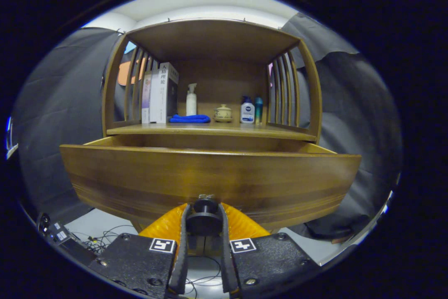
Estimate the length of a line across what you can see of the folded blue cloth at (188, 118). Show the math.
Physical size ≈ 14.7 cm
Opposite edges: (170, 118), (210, 119)
Size in the image = √((210 - 170)² + (119 - 118)²) = 40 px
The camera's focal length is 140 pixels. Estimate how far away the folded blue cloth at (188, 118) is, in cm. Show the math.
Depth = focal length × physical size / size in the image = 140 × 14.7 / 40 = 51.5 cm
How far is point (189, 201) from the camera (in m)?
0.153
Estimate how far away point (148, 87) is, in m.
0.421
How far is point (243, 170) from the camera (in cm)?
14.0
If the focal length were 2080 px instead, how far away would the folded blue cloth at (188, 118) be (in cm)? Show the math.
Depth = focal length × physical size / size in the image = 2080 × 14.7 / 40 = 764.4 cm
